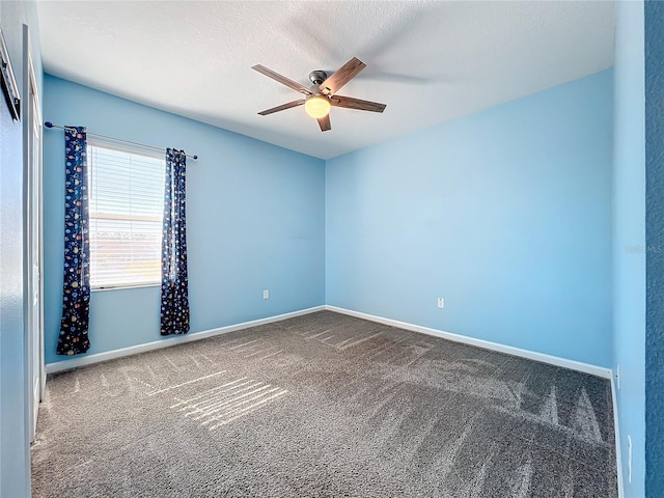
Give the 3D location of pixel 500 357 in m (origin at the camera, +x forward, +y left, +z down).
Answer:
(2.86, -1.69, 1.09)

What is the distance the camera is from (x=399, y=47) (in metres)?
2.11

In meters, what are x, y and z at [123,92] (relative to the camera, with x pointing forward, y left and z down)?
(2.75, 2.01, -1.51)

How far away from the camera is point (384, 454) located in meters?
1.56

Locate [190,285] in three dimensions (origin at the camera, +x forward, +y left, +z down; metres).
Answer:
(3.36, 1.66, 0.43)

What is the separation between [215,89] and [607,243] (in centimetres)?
376

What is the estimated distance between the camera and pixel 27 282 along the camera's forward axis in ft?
4.37

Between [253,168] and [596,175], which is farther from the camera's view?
[253,168]

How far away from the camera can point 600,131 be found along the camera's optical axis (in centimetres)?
246

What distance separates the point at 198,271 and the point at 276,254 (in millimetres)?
1139

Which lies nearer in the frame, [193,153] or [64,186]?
[64,186]

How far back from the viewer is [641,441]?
0.71 meters

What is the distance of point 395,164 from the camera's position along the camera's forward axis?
3926 millimetres

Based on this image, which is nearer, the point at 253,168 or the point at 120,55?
the point at 120,55

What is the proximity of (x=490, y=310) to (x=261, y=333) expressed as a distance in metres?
2.69

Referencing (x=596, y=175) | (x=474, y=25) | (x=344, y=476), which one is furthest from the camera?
(x=596, y=175)

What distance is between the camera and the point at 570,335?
2621 millimetres

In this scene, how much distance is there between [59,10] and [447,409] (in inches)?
143

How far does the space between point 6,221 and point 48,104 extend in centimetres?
250

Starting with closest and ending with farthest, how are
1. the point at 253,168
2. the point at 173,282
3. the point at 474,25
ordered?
the point at 474,25, the point at 173,282, the point at 253,168

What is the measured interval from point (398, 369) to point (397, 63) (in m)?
2.61

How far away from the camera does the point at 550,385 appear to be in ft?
7.58

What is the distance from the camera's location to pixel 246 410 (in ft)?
6.53
